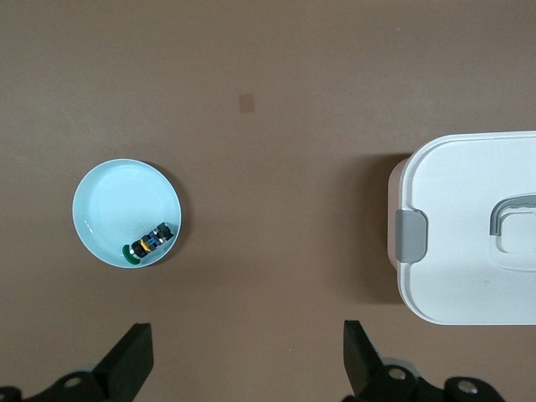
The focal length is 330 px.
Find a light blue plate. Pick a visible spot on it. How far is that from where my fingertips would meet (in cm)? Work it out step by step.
Where the fingertips would meet: pixel (250, 327), depth ≈ 16.4 cm
Light blue plate: pixel (123, 198), depth ≈ 55.4 cm
Ahead = object depth − fingertip depth = 55.4 − 16.4 = 39.0 cm
Right of the fingertips ≈ -24.2 cm
Down from the fingertips ≈ -7.2 cm
Distance = √(ahead² + right² + down²) = √(39.0² + (-24.2)² + (-7.2)²) = 46.5 cm
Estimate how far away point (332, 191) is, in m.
0.542
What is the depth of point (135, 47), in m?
0.523
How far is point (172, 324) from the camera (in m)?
0.583
